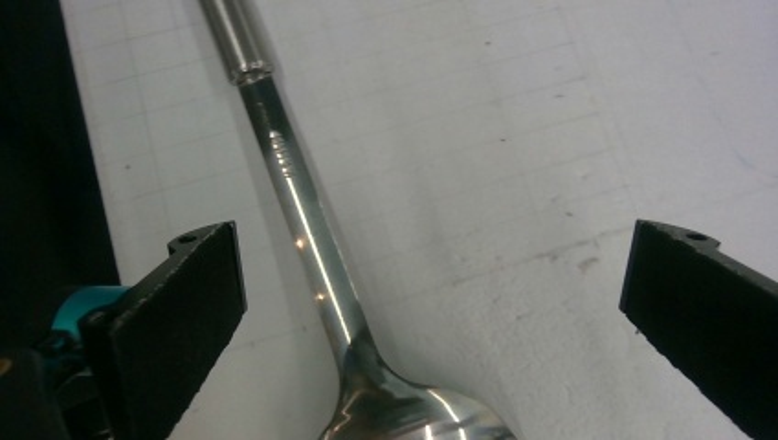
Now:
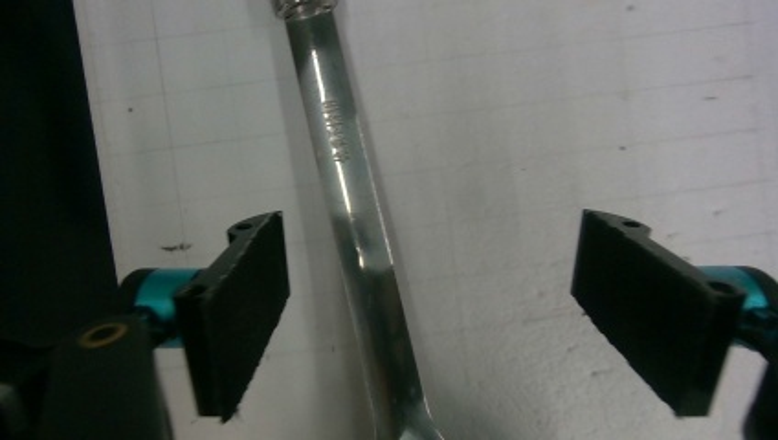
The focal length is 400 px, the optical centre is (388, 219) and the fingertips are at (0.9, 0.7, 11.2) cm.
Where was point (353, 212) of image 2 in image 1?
[304, 214]
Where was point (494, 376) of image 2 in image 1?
[438, 332]
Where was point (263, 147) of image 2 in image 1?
[231, 180]
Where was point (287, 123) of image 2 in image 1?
[247, 159]
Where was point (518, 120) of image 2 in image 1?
[420, 131]
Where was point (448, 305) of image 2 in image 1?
[391, 278]
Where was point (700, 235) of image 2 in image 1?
[575, 195]
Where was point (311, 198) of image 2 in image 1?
[272, 212]
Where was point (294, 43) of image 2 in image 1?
[246, 100]
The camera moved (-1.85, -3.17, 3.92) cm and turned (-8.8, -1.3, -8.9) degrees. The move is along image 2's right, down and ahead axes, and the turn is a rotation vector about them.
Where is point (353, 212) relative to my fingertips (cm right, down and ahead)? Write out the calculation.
Match in image 1: (304, 214)
Lens distortion: small
Corrected for the turn = (304, 214) rotated by (8.8, 1.3, 8.9) degrees = (319, 140)
Disparity in y = 140 - 212 = -72 px
Pixels from centre = 140 - 219 = -79 px
Depth = (focal length * move down - pixels from centre * move ahead) / disparity = (400 * (-3.17) - (-79) * 3.92) / (-72) = (-1268 - (-309.68)) / (-72) = -958.32 / (-72) = 13.3 cm
Right of the camera = (x - centre x) * depth / focal length = (353 - 388) * 13.3 / 400 = -1.2 cm
Down from the camera = (y - centre y) * depth / focal length = (212 - 219) * 13.3 / 400 = -0.2 cm
Offset = (right, down, depth) - fingertips = (-1.2, -0.2, 13.3) - (0.9, 0.7, 11.2) = (-2.1, -0.9, 2.1) cm
Would the fingertips close on that exact spot? no
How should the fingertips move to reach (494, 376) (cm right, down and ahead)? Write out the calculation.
Match in image 1: (438, 332)
Lens distortion: small
Corrected for the turn = (438, 332) rotated by (8.8, 1.3, 8.9) degrees = (433, 275)
Disparity in y = 275 - 376 = -101 px
Pixels from centre = 275 - 219 = 56 px
Depth = (focal length * move down - pixels from centre * move ahead) / disparity = (400 * (-3.17) - 56 * 3.92) / (-101) = (-1268 - 219.52) / (-101) = -1487.52 / (-101) = 14.7 cm
Right of the camera = (x - centre x) * depth / focal length = (494 - 388) * 14.7 / 400 = 3.9 cm
Down from the camera = (y - centre y) * depth / focal length = (376 - 219) * 14.7 / 400 = 5.8 cm
Offset = (right, down, depth) - fingertips = (3.9, 5.8, 14.7) - (0.9, 0.7, 11.2) = (3.0, 5.1, 3.5) cm
Would the fingertips close on that exact spot? no
